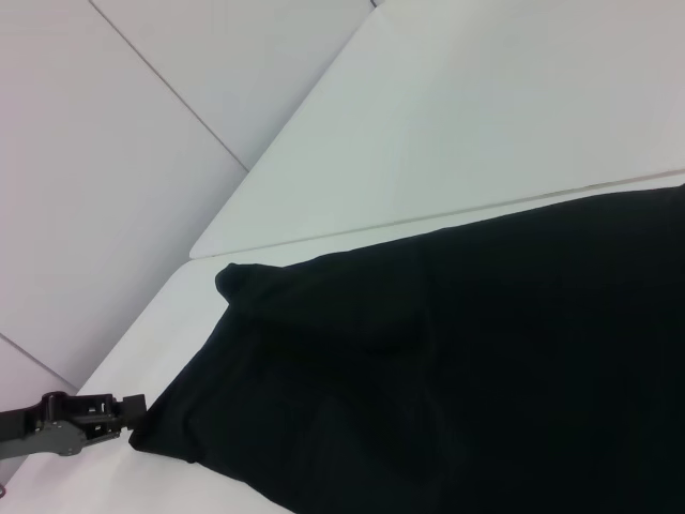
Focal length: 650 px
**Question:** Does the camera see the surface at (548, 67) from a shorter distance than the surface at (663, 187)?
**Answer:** nope

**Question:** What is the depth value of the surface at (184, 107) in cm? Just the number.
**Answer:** 93.7

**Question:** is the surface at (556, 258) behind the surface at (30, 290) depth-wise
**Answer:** nope

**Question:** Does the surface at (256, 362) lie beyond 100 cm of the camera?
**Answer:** nope

